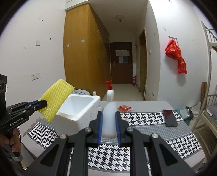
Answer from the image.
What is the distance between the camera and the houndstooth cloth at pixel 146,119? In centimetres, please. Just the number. 42.1
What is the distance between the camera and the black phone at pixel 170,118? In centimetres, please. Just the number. 37.1
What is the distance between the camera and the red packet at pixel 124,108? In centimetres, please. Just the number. 51.5
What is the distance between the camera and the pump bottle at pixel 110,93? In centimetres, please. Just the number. 47.6
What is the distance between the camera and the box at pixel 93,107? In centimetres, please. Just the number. 30.1
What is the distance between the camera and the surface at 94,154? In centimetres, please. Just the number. 24.5
